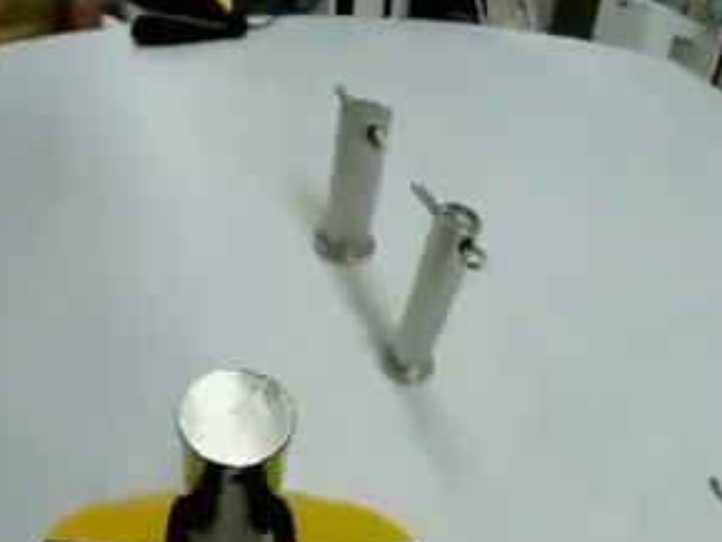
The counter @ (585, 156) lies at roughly 36.7 centimeters from the camera.
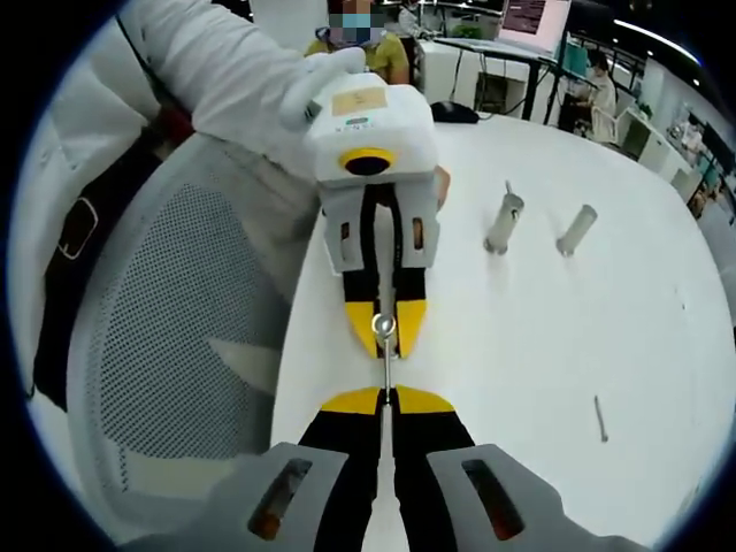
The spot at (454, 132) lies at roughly 36.0 centimeters from the camera.
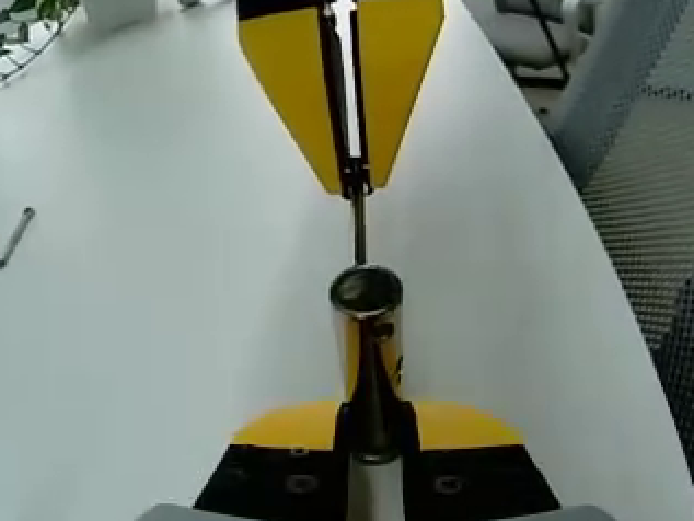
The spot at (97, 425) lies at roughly 13.1 centimeters from the camera.
